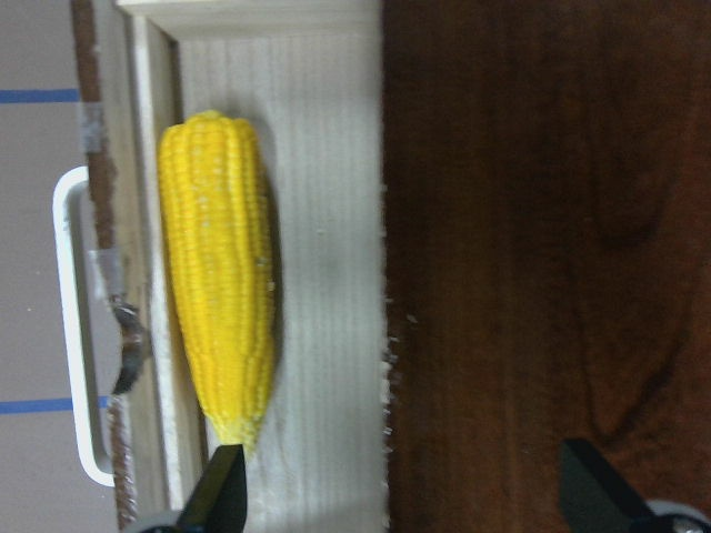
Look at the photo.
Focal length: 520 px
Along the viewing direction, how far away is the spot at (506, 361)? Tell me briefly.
Depth: 8.4 inches.
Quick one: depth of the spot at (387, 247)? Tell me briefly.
Maybe 8.3 inches.
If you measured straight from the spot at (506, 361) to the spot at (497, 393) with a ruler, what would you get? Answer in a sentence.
That's roughly 0.5 inches.
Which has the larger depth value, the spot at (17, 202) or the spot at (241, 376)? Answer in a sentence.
That's the spot at (17, 202).
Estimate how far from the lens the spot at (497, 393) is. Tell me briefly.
Looks like 8.4 inches.
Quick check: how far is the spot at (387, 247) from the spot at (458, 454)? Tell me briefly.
3.6 inches or so.
